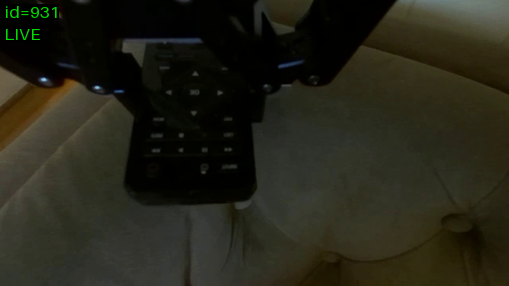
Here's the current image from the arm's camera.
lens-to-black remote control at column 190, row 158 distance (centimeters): 13.6
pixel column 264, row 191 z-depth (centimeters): 22.9
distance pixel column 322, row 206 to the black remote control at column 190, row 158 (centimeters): 12.9
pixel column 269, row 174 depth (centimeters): 21.8
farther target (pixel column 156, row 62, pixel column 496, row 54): pixel column 496, row 54
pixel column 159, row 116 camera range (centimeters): 14.5
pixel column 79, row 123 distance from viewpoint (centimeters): 22.8
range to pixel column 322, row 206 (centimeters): 22.5
